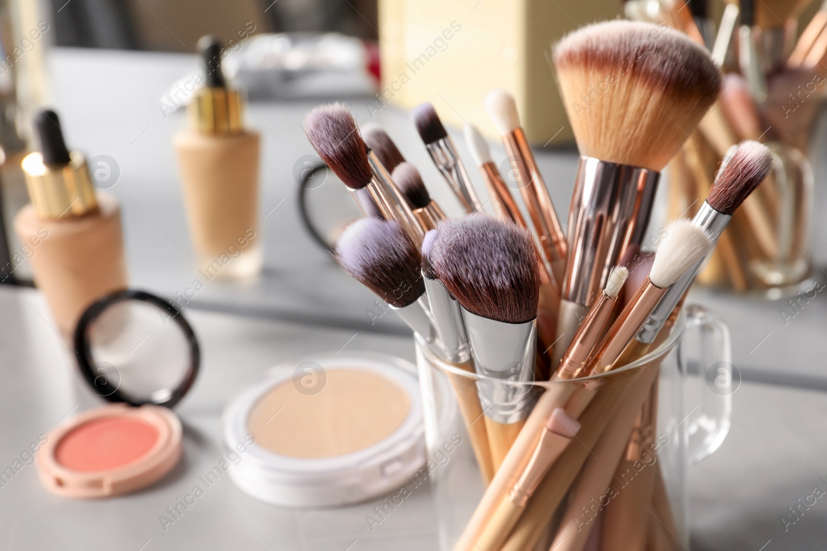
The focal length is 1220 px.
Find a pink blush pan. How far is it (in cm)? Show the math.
Location: (111, 450)
Endpoints: (38, 470), (180, 432)
Apparent size = √((180 − 38)² + (470 − 432)²) = 147 px
True size ≈ 4.7 cm
Distance from the camera = focal length × true size ÷ apparent size = 1220 × 4.7 ÷ 147 = 39.0 cm
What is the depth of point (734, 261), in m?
0.439
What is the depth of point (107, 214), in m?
0.434
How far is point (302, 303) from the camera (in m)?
0.476
